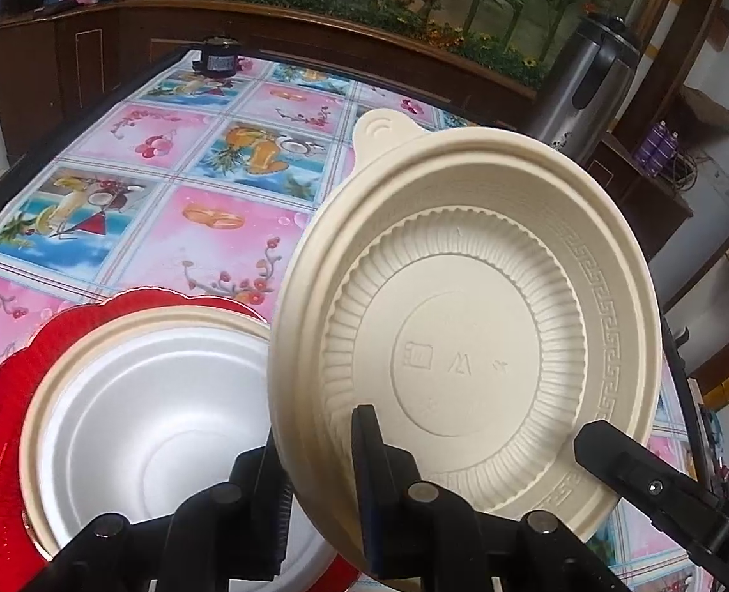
Estimate the true distance between the surface at 337,522 and the surface at 260,492. -> Roughly 1.1 inches in a straight line.
How far is the surface at 337,522 from me, looking through this camera? -> Estimated at 3.7 inches.
What distance separates the surface at 260,492 from the camera? -> 3.1 inches, roughly.
distance from camera to the surface at 445,311? -> 5.8 inches from the camera.
